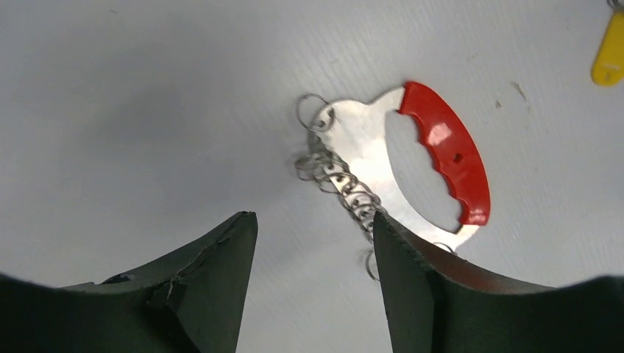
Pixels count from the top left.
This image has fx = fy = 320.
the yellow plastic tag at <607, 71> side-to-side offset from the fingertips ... Right by 19.3cm
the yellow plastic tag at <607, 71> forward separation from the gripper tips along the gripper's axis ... 10.8cm
